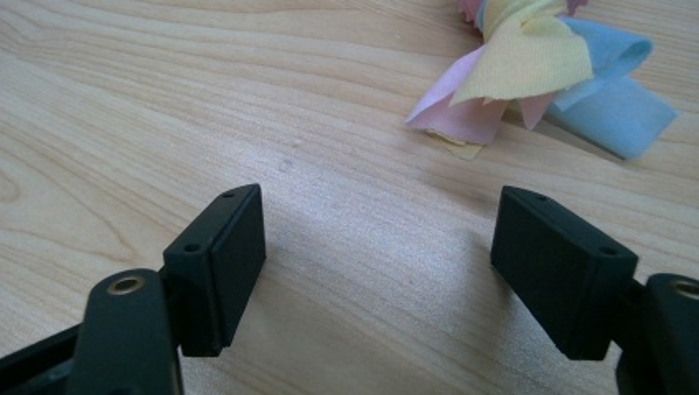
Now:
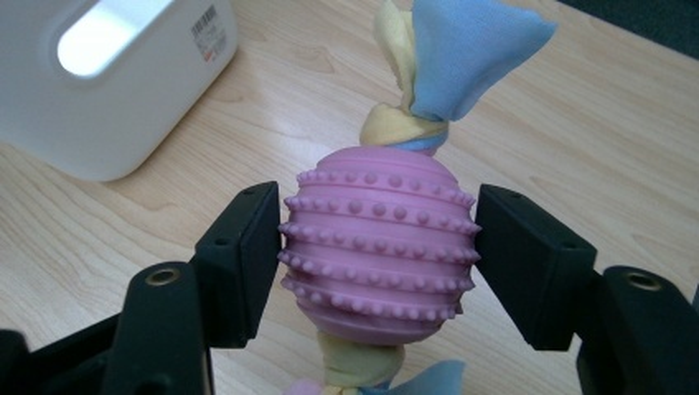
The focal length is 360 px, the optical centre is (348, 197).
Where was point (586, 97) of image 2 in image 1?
out of view
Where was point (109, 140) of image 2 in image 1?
out of view
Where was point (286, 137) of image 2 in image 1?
out of view
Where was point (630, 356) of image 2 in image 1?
on the gripper
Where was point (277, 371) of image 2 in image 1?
[353, 87]
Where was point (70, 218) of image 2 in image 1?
out of view
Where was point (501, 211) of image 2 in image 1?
on the gripper
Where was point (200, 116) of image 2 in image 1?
out of view
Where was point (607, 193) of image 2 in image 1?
out of view
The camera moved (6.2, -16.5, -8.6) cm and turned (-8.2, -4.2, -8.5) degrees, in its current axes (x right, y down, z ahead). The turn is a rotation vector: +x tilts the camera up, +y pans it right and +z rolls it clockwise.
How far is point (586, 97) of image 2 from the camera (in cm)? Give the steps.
In image 1: out of view, so can't triangulate
Estimated depth ≈ 28.4 cm
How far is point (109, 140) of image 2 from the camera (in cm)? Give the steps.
In image 1: out of view, so can't triangulate
Estimated depth ≈ 21.9 cm
